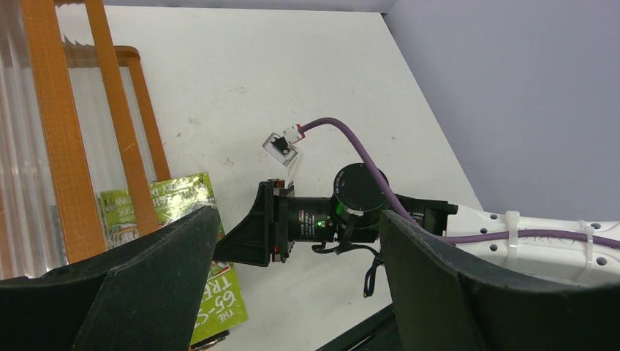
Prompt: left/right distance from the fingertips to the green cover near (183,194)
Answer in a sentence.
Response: My estimate is 15.5 cm to the left.

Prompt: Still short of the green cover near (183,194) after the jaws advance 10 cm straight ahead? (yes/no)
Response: Yes

